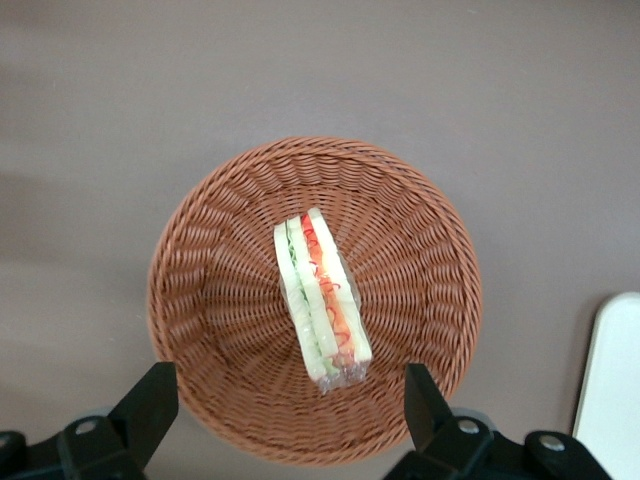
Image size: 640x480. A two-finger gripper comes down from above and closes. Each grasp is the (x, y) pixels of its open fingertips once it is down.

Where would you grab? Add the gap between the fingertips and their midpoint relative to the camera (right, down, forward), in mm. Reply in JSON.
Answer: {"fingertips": [[278, 335], [374, 291]], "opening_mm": 80, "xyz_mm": [3, 52, 296]}

